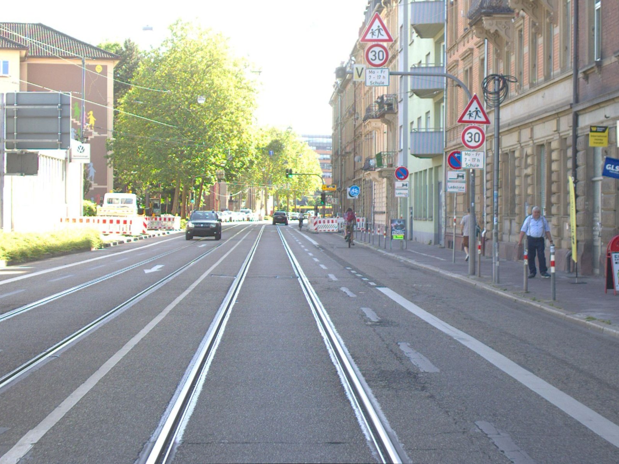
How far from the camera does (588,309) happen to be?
21.1m

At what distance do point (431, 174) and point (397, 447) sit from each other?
5842 centimetres

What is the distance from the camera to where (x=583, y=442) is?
9.09 metres

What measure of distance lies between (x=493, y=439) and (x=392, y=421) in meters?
0.98

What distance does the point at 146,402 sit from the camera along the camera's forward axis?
10572 mm

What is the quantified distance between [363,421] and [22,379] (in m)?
3.32

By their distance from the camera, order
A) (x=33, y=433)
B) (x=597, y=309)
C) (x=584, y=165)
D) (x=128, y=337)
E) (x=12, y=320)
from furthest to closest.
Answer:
(x=584, y=165) → (x=597, y=309) → (x=12, y=320) → (x=128, y=337) → (x=33, y=433)

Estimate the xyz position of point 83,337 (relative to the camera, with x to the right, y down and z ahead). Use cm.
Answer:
(-269, 124, 1575)

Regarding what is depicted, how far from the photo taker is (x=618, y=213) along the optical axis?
29304mm

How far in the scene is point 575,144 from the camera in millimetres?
34127

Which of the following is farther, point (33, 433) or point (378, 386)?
point (378, 386)

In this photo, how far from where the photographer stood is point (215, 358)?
1387 cm

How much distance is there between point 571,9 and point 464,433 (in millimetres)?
26756

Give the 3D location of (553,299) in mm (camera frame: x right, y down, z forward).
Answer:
(4287, 1179, 23356)

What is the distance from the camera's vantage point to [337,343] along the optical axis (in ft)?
51.7

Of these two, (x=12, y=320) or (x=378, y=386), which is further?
(x=12, y=320)

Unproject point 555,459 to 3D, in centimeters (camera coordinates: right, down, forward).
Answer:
(156, 143, 844)

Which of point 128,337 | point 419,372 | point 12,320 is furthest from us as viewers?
point 12,320

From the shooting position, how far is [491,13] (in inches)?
1632

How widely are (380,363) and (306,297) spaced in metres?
10.3

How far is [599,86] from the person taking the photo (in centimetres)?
3144

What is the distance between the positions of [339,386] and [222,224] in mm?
59869

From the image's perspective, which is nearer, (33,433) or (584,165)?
(33,433)
